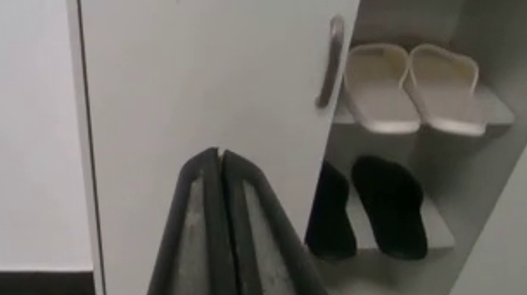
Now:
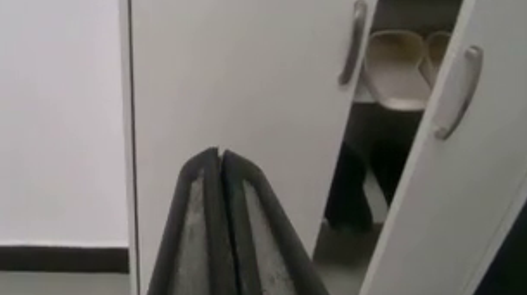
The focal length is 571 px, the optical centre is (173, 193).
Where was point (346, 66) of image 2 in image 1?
[324, 87]
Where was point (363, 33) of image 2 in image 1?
[342, 50]
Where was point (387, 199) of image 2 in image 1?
[372, 222]
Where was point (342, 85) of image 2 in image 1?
[321, 108]
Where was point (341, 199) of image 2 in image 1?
[321, 225]
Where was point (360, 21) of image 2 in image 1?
[337, 38]
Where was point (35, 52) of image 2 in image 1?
out of view
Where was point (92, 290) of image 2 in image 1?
out of view
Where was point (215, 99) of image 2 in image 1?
[180, 125]
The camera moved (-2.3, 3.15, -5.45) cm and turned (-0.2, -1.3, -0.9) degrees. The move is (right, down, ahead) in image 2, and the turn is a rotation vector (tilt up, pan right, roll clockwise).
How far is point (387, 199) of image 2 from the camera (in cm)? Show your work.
In image 1: (372, 222)
Lens distortion: small
With the camera's turn undone = (372, 222) rotated by (0.2, 1.3, 0.9) degrees = (386, 223)
Parallax in y = 223 - 199 = 24 px
Pixels from centre = 223 - 193 = 30 px
Depth = (focal length · move down - pixels from centre · move ahead) / parallax = (571 · 3.15 - 30 · (-5.45)) / 24 = (1798.65 - (-163.5)) / 24 = 1962.15 / 24 = 81.8 cm
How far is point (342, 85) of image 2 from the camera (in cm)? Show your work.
In image 1: (321, 108)
Lens distortion: small
With the camera's turn undone = (321, 108) rotated by (0.2, 1.3, 0.9) degrees = (336, 108)
Parallax in y = 108 - 85 = 23 px
Pixels from centre = 108 - 193 = -85 px
Depth = (focal length · move down - pixels from centre · move ahead) / parallax = (571 · 3.15 - (-85) · (-5.45)) / 23 = (1798.65 - 463.25) / 23 = 1335.4 / 23 = 58.1 cm
